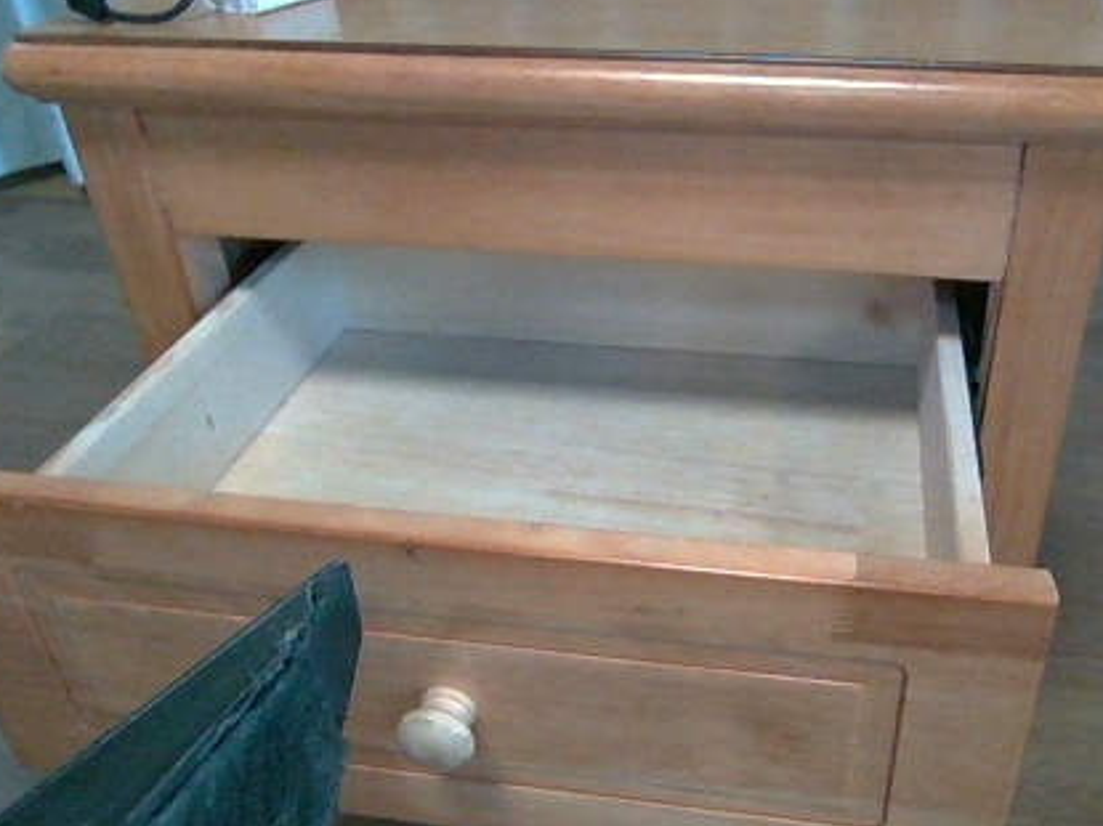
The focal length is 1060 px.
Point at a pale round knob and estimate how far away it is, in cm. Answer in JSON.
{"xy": [437, 739], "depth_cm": 32.8}
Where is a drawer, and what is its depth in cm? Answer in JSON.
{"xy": [657, 511], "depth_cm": 48.5}
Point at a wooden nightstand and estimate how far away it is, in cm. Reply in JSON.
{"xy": [639, 187], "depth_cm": 43.8}
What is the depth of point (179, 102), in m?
0.441
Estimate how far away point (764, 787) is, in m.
0.344
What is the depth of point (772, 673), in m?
0.316
